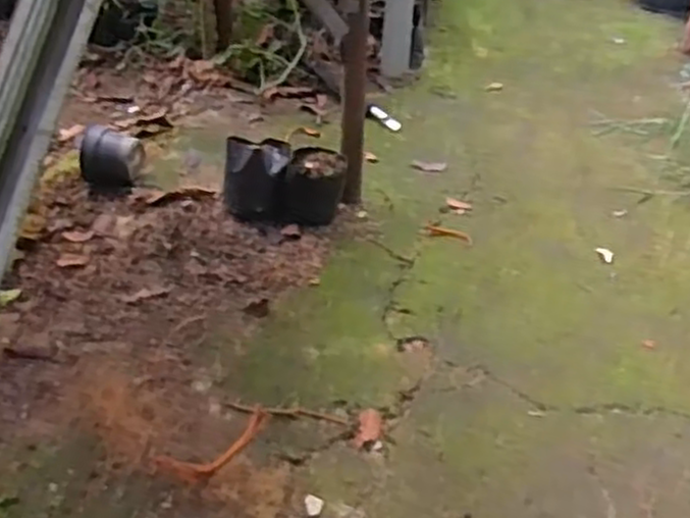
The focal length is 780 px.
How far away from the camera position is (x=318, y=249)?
4.769 ft

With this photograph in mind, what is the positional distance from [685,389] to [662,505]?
0.24 metres

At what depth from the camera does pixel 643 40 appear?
2.54 metres

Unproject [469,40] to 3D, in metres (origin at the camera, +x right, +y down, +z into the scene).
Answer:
(0.388, -0.686, 2.417)

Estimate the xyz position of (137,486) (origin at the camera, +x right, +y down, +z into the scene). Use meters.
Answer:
(-0.263, 0.285, 1.008)

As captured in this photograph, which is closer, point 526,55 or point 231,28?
point 231,28

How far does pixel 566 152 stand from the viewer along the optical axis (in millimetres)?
1841

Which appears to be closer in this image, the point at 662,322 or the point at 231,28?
the point at 662,322

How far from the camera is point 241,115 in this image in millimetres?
1894

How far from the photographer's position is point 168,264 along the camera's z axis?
55.08 inches

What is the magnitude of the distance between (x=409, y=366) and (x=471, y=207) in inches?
19.61

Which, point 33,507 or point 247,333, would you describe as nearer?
point 33,507

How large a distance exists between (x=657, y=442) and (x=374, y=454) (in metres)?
0.40

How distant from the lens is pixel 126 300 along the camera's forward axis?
1.32 m

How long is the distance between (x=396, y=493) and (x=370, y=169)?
2.756 ft

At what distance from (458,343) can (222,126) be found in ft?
2.78

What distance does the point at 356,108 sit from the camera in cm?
148.4

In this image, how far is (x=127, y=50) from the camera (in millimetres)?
2314

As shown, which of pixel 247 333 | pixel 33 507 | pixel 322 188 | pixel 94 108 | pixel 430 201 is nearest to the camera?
pixel 33 507

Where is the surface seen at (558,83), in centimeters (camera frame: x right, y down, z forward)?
(58.6, -48.7, 215.0)

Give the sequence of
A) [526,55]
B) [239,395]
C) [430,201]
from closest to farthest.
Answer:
[239,395], [430,201], [526,55]

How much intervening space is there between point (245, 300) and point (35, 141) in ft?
2.73

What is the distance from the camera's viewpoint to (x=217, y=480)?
1.03 metres
